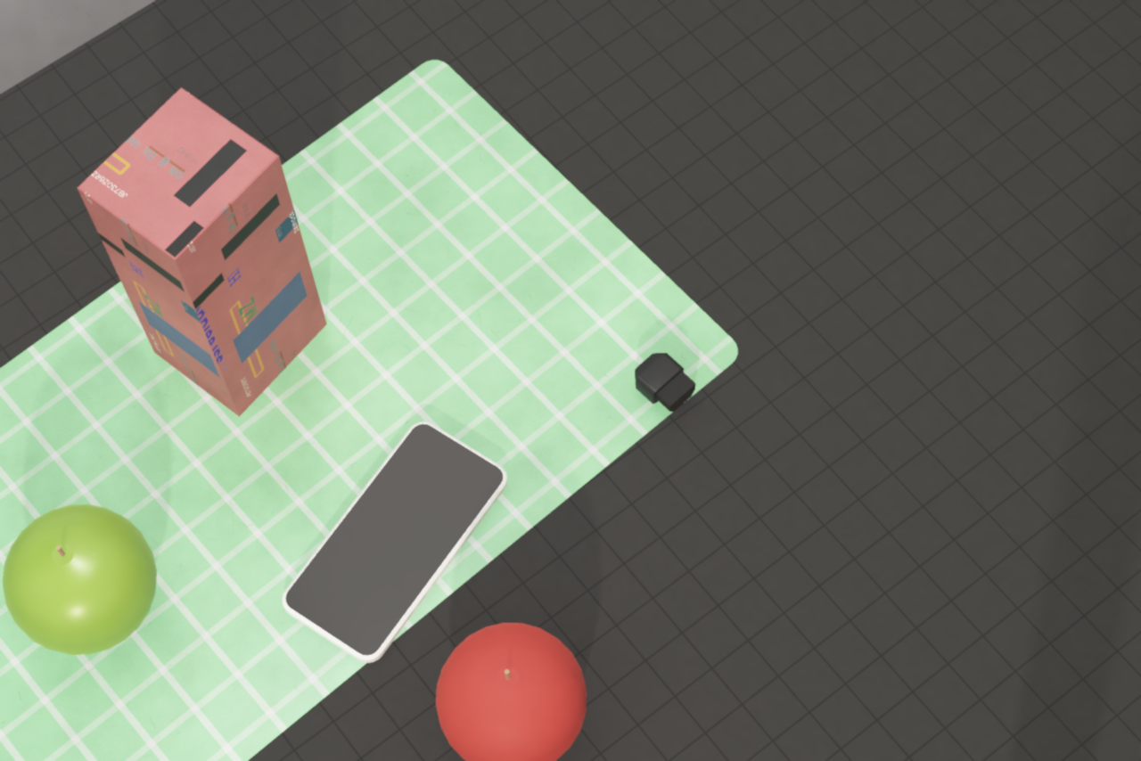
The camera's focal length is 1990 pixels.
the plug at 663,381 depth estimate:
1183 millimeters
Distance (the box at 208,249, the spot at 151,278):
55 millimeters
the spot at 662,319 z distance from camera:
1220 millimeters
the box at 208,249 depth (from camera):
1046 millimeters
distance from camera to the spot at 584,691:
1071 millimeters
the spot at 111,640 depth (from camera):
1097 millimeters
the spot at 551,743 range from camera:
1050 millimeters
